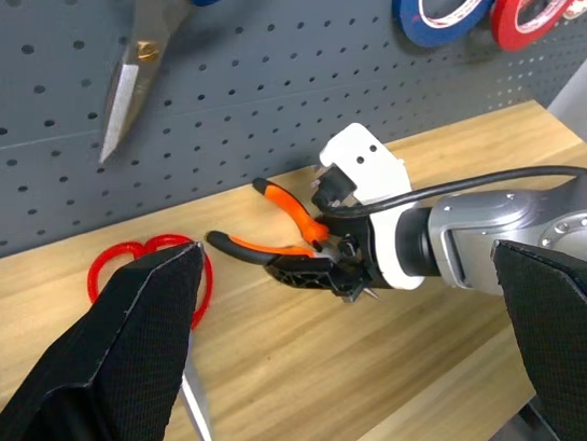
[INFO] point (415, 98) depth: 48 centimeters
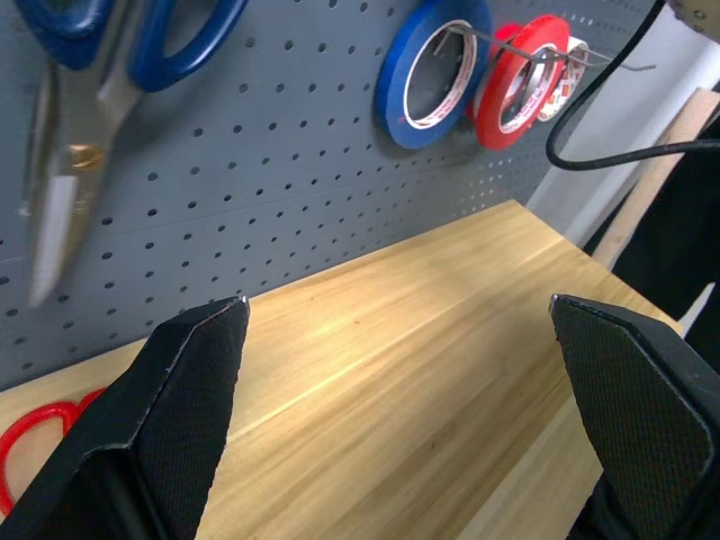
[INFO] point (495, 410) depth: 37 centimeters
